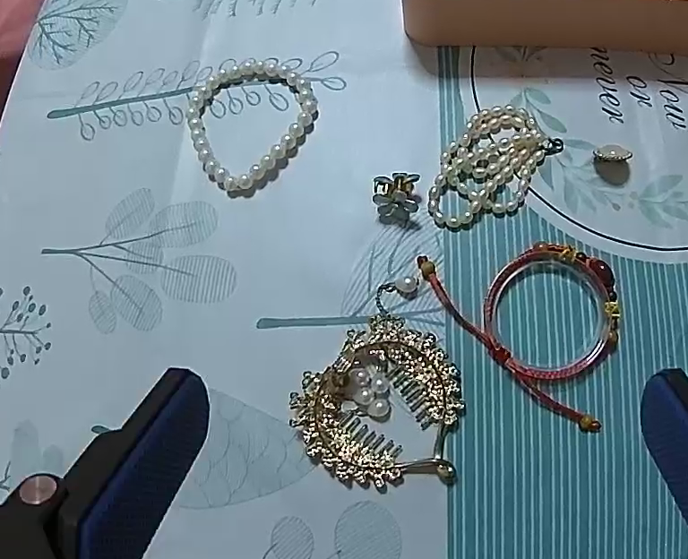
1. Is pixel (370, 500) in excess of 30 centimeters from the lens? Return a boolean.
False
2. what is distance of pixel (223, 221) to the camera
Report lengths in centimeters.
26.8
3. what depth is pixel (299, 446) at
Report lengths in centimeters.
23.6
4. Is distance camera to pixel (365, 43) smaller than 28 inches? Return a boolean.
True
